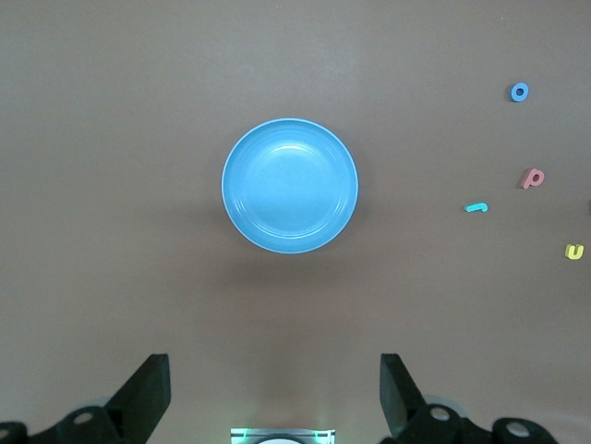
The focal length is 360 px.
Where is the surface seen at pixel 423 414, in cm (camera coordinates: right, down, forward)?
(3.7, 5.6, 10.5)

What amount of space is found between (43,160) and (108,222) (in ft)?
0.41

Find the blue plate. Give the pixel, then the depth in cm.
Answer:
(290, 185), 53.8 cm

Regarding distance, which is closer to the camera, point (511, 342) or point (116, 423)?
point (116, 423)

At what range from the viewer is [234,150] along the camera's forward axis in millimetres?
505

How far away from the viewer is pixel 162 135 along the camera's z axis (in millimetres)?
518

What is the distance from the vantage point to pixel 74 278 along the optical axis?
572 mm

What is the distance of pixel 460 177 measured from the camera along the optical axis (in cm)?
54.4

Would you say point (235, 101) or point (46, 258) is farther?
point (46, 258)

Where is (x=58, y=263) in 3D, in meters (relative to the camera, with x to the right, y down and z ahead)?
(-0.381, 0.059, 0.564)

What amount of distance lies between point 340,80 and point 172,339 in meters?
0.49

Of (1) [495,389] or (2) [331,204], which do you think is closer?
(2) [331,204]

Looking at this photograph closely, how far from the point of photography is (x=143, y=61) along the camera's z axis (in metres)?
0.49

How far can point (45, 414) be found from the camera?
0.64m

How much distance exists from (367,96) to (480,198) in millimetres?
237

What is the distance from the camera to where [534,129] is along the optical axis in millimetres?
528

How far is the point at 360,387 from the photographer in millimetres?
638

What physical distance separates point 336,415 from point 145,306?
1.291 feet
